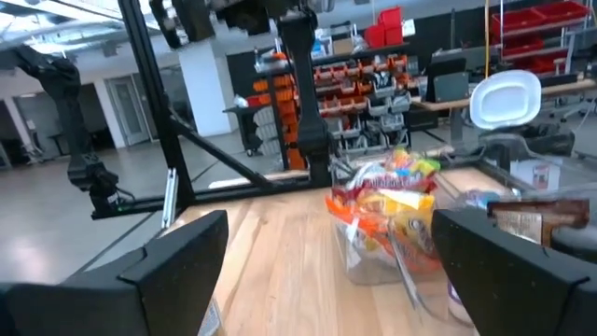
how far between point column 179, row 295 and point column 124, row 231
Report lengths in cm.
approx. 350.7 cm

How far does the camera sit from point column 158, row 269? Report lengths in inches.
approx. 2.5 in

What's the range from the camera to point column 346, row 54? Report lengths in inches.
approx. 87.7 in

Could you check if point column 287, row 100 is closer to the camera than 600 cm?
yes

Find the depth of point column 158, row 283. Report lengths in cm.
approx. 6.4 cm

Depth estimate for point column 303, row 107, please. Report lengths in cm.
approx. 71.2 cm

